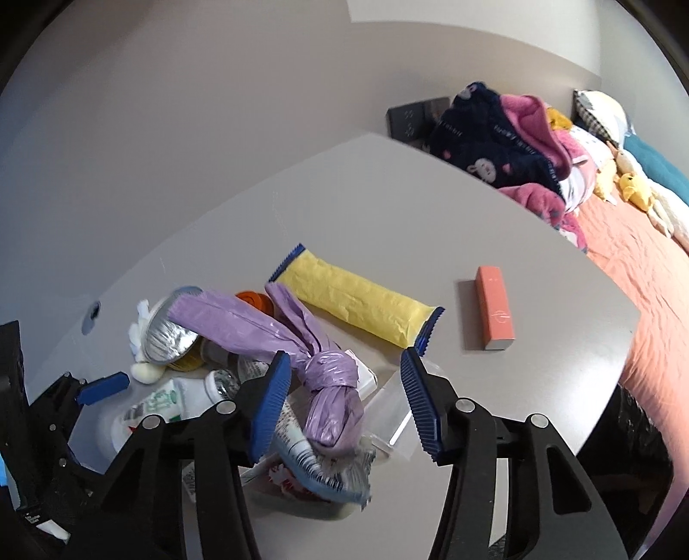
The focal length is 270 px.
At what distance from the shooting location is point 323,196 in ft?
1.03

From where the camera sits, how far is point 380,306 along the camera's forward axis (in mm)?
186

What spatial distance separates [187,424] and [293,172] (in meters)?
0.38

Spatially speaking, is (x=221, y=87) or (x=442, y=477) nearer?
(x=442, y=477)

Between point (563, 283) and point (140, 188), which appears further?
point (140, 188)

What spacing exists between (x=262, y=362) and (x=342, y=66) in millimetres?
421

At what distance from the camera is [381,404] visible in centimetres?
16.6

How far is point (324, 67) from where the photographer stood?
0.29 meters

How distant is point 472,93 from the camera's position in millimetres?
335

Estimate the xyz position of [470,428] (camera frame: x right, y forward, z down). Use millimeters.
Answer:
(36, 63, 40)

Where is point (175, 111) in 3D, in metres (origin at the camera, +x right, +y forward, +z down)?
(-0.219, 0.227, -0.229)

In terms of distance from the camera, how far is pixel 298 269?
229 mm

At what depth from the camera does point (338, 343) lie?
0.652 ft

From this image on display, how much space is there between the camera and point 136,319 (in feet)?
0.84

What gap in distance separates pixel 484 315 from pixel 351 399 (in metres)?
0.12

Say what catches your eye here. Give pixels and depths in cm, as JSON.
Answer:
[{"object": "bottle", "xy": [168, 405], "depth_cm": 15.6}, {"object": "orange box", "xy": [495, 308], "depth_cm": 17.0}, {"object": "yellow packet", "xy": [358, 302], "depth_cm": 19.5}]

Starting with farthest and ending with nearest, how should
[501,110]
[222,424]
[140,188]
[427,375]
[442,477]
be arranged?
[501,110] > [140,188] > [442,477] > [427,375] > [222,424]

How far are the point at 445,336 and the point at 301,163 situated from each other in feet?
1.12
